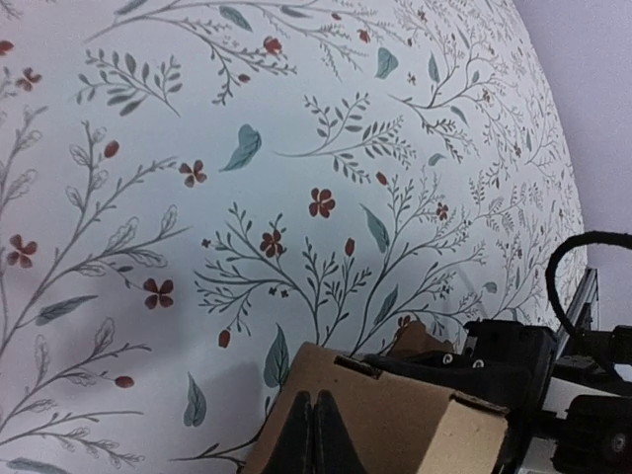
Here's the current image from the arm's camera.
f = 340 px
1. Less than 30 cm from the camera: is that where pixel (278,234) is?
yes
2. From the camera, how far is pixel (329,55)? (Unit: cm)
I'd say 18.9 cm.
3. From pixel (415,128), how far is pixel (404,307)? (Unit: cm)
Straight line: 12.4 cm.
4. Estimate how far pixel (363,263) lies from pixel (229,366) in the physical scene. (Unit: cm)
My estimate is 9.3 cm.
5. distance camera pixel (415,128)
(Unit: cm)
Roughly 22.5 cm.
